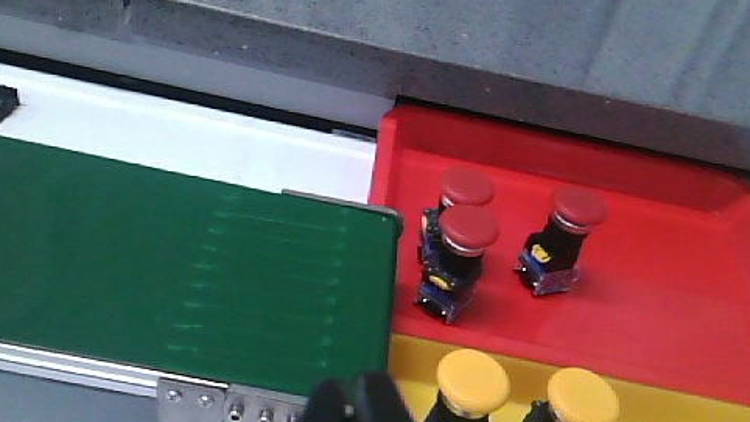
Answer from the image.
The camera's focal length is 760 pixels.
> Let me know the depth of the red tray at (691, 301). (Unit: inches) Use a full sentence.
From the lens, the red tray at (691, 301) is about 22.7 inches away.
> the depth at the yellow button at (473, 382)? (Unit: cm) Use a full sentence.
From the viewpoint of this photo, the yellow button at (473, 382) is 38.8 centimeters away.
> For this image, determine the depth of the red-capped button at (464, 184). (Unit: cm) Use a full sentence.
The estimated depth of the red-capped button at (464, 184) from the camera is 51.0 centimeters.
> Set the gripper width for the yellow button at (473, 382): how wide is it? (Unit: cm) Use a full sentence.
To fit around the yellow button at (473, 382), the fingers should spread 3.6 centimeters.
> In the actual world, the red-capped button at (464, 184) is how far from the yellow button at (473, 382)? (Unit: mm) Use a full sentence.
Taking depth into account, the red-capped button at (464, 184) and the yellow button at (473, 382) are 163 millimeters apart.
